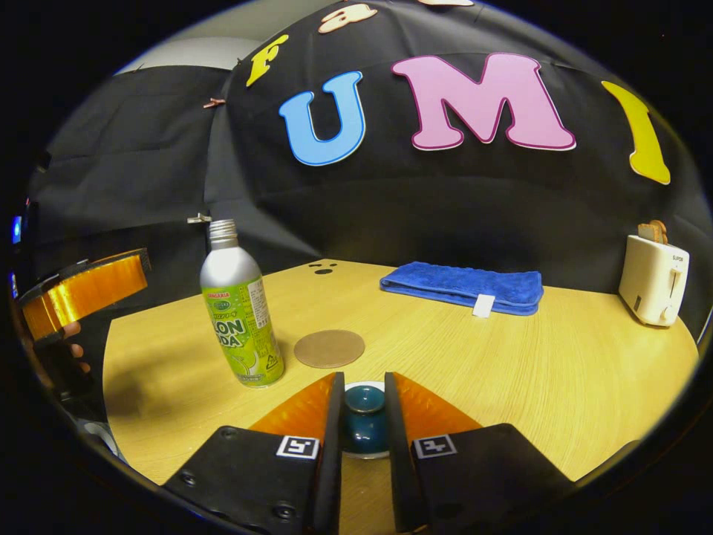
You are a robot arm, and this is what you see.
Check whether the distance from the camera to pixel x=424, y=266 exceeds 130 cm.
no
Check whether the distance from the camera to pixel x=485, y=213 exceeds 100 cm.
no
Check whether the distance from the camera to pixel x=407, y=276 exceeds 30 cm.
yes
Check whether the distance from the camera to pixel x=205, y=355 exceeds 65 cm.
no
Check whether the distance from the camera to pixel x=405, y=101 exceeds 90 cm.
no
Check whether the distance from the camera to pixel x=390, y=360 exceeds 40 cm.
no
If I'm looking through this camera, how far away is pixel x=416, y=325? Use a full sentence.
Pixel x=416, y=325 sits 33.7 cm from the camera.
